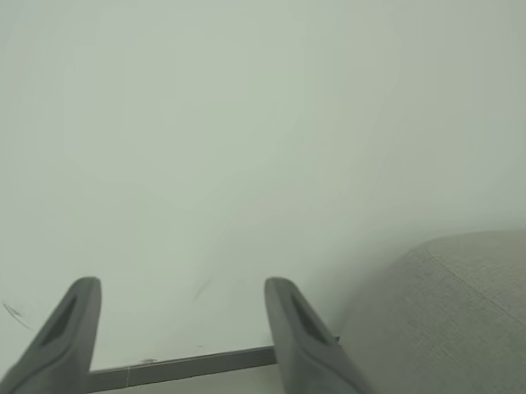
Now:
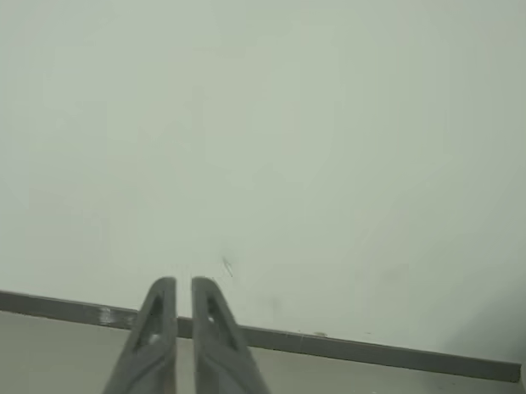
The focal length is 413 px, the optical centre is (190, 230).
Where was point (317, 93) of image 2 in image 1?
[72, 99]
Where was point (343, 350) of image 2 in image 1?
[176, 370]
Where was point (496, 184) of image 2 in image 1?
[287, 176]
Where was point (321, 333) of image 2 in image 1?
[149, 359]
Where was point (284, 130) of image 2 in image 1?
[42, 148]
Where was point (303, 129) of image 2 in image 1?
[66, 144]
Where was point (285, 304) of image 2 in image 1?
[101, 341]
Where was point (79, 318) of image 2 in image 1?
out of view
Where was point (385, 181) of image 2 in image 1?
[176, 191]
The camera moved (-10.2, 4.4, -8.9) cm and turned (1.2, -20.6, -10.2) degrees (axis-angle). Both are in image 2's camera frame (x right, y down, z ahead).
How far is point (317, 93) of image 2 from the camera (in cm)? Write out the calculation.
Same point in image 1: (72, 99)
Lens distortion: small
Without the rotation = (72, 99) rotated by (-1.2, 20.6, 10.2) degrees = (246, 107)
Shift in x = 246 - 317 = -71 px
Pixels from centre = 246 - 190 = 56 px
Depth = (focal length * move right - pixels from centre * move ahead) / shift = (413 * (-10.2) - 56 * (-8.9)) / (-71) = (-4212.6 - (-498.4)) / (-71) = -3714.2 / (-71) = 52.3 cm
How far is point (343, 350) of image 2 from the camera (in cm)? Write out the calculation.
Same point in image 1: (176, 370)
Lens distortion: small
Without the rotation = (176, 370) rotated by (-1.2, 20.6, 10.2) degrees = (301, 395)
Shift in y = 395 - 350 = 45 px
Pixels from centre = 395 - 230 = 165 px
Depth = (focal length * move down - pixels from centre * move ahead) / shift = (413 * 4.4 - 165 * (-8.9)) / 45 = (1817.2 - (-1468.5)) / 45 = 3285.7 / 45 = 73.0 cm
